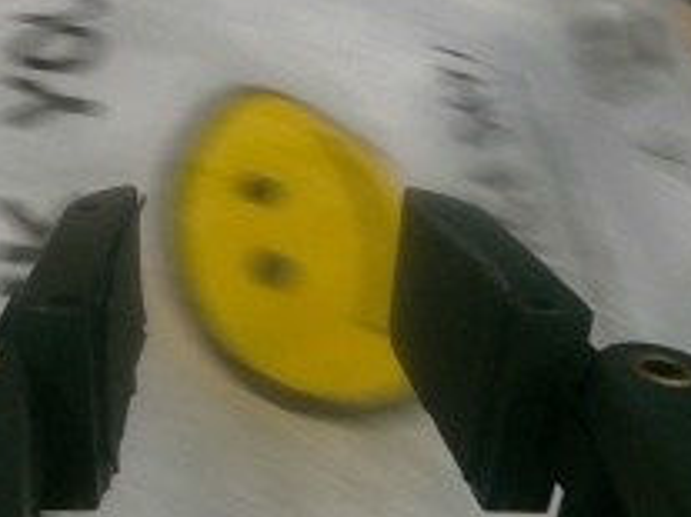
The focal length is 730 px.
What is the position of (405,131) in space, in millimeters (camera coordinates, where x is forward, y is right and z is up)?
(283, 22, 49)

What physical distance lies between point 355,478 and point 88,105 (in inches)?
5.96

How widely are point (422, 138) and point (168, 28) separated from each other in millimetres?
108

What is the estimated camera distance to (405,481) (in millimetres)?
204

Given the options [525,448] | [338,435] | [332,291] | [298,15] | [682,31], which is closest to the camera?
[525,448]

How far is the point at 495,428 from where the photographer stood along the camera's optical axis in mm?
85

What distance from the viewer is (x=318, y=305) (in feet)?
0.742

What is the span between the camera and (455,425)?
0.093 meters

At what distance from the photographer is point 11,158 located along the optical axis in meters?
0.220

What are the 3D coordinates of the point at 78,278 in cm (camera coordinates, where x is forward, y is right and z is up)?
(7.7, -2.9, -0.2)

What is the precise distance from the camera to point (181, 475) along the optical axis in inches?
7.24

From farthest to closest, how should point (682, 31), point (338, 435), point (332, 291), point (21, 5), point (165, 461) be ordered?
1. point (682, 31)
2. point (21, 5)
3. point (332, 291)
4. point (338, 435)
5. point (165, 461)

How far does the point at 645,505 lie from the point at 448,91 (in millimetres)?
256

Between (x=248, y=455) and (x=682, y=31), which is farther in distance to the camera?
(x=682, y=31)

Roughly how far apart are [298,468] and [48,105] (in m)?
0.147

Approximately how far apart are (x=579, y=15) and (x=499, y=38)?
5.5cm

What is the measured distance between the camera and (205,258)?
0.731ft

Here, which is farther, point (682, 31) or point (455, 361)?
point (682, 31)

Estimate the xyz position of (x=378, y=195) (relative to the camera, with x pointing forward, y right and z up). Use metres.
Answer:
(0.260, 0.011, 0.022)

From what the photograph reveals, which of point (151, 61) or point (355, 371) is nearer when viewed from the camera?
point (355, 371)

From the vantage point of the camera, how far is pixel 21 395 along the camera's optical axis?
62mm

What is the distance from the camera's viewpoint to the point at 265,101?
26.9 cm
